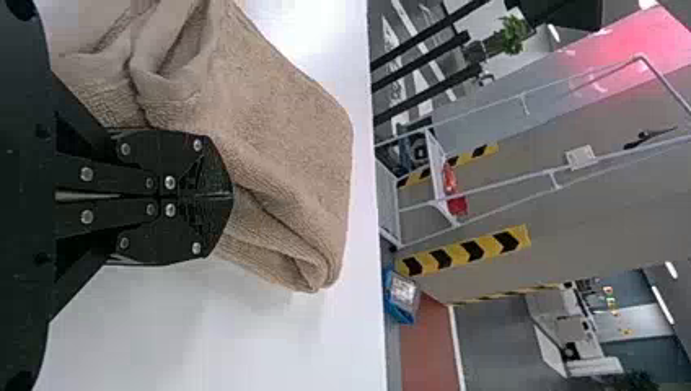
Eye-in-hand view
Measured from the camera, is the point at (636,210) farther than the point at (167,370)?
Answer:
Yes.
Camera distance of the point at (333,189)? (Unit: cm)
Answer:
27 cm.
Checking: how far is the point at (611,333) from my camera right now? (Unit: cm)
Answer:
995 cm.
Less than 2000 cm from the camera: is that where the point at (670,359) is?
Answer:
Yes.
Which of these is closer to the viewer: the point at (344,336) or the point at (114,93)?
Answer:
The point at (114,93).
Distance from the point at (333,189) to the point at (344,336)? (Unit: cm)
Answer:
13 cm.
